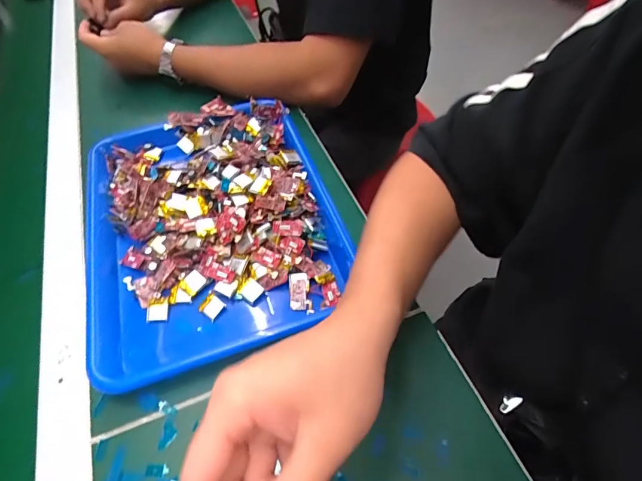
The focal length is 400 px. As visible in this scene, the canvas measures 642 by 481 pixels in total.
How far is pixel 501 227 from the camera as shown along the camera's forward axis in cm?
35.3

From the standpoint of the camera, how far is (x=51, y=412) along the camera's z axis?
12.97 inches

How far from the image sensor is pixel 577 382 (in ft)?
0.981

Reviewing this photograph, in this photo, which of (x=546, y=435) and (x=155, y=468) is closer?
(x=155, y=468)

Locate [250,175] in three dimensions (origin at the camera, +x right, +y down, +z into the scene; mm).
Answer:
(-77, -71, 429)

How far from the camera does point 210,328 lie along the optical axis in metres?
0.361

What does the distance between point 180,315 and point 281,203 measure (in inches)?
5.72

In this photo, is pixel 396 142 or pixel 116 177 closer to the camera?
pixel 116 177

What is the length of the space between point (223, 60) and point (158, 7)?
22.4cm

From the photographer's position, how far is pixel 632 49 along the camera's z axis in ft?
0.645

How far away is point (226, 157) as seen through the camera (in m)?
0.437

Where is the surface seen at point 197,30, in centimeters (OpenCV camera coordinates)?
(-23.9, -40.8, 76.8)

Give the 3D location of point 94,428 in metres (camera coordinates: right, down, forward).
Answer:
(-0.183, 0.152, 0.320)

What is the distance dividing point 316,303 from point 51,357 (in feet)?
0.798

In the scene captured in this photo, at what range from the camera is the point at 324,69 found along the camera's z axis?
497 mm

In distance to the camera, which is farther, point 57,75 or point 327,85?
point 57,75

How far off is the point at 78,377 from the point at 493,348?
14.32 inches

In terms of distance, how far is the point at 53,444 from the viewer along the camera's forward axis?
1.030 feet

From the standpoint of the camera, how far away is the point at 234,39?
77.5 cm

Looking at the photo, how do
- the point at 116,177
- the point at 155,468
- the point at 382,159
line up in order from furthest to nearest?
the point at 382,159 → the point at 116,177 → the point at 155,468

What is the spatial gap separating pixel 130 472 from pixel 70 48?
659mm

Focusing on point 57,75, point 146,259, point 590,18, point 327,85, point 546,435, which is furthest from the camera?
point 57,75

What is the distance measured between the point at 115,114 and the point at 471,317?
567 millimetres
